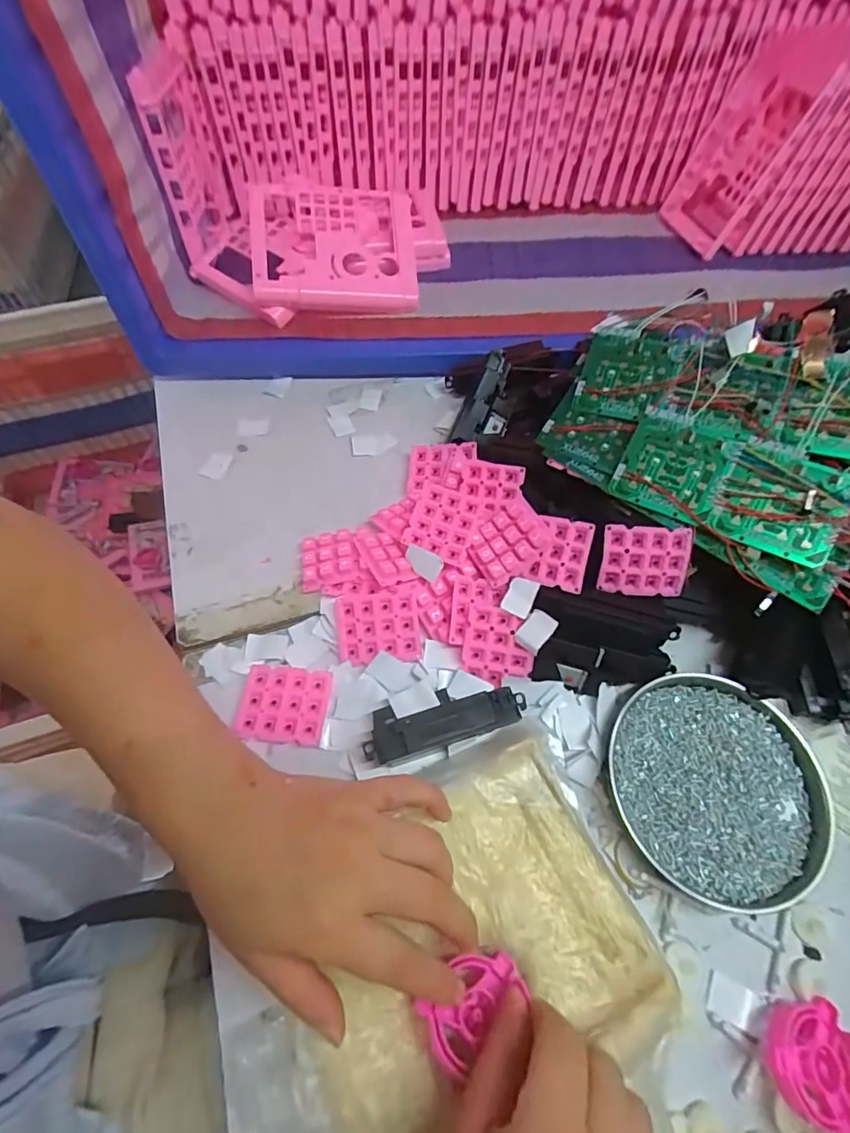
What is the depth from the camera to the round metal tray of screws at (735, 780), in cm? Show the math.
Edges: (723, 678), (723, 912)
True span across the view ≈ 15.3 cm
Apparent span = 912 − 678 = 234 px
Focal length ≈ 500 px
Depth = focal length × true span ÷ apparent span = 500 × 15.3 ÷ 234 = 32.7 cm
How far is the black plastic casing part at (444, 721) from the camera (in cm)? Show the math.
Edges: (363, 746), (525, 702)
True span across the view ≈ 11.1 cm
Apparent span = √((525 − 363)² + (746 − 702)²) = 168 px
Depth = focal length × true span ÷ apparent span = 500 × 11.1 ÷ 168 = 33.0 cm
